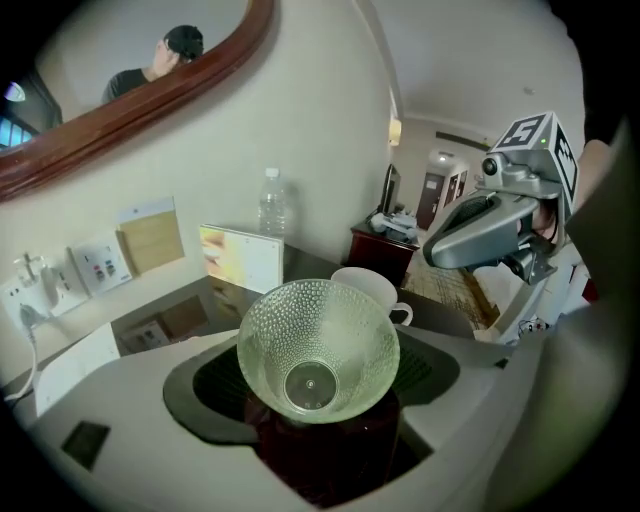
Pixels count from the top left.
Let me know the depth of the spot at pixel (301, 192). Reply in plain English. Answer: The spot at pixel (301, 192) is at a depth of 19.5 in.
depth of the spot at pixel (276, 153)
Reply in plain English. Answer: In camera coordinates, the spot at pixel (276, 153) has a depth of 13.9 in.
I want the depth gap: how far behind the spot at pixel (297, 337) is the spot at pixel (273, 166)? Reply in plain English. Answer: In this image, the spot at pixel (273, 166) is behind the spot at pixel (297, 337) by roughly 10.2 in.
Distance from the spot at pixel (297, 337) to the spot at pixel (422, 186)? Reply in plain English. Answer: In the real scene, the spot at pixel (422, 186) and the spot at pixel (297, 337) are separated by 170.8 in, point to point.
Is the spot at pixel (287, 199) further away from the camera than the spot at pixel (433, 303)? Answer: Yes
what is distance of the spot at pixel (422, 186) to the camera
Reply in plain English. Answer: Measured from the camera, the spot at pixel (422, 186) is 122.3 in away.
